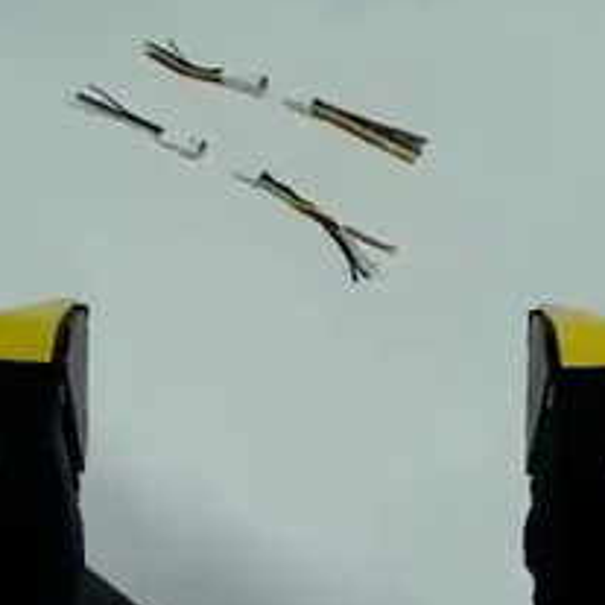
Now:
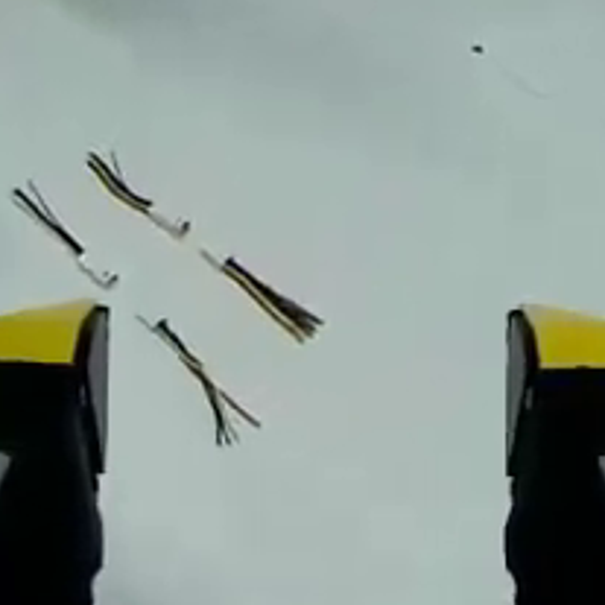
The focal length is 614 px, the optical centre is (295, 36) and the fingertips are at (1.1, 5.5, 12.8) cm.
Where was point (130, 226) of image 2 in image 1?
[205, 97]
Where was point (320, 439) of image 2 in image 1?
[454, 258]
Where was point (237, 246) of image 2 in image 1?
[317, 88]
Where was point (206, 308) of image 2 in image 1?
[305, 150]
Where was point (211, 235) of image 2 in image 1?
[290, 84]
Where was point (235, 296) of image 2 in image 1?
[331, 134]
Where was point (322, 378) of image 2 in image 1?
[446, 194]
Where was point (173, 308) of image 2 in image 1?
[271, 158]
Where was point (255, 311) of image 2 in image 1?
[356, 143]
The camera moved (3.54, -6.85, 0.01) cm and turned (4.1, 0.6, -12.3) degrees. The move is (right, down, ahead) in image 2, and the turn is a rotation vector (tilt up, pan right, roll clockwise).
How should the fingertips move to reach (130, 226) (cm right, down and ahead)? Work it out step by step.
In image 1: (205, 97)
Lens distortion: too large to triangulate
Estimated depth ≈ 35.8 cm
Right of the camera ≈ -10.3 cm
Down from the camera ≈ 11.8 cm
Offset = (right, down, depth) - fingertips = (-10.3, 11.8, 35.8) - (1.1, 5.5, 12.8) = (-11.4, 6.3, 23.0) cm
If I closed now, would that point be between the fingertips? no
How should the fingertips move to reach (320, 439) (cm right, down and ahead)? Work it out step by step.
In image 1: (454, 258)
Lens distortion: too large to triangulate
Estimated depth ≈ 25.6 cm
Right of the camera ≈ 1.2 cm
Down from the camera ≈ 20.0 cm
Offset = (right, down, depth) - fingertips = (1.2, 20.0, 25.6) - (1.1, 5.5, 12.8) = (0.1, 14.5, 12.8) cm
If I closed now, would that point be between the fingertips? no
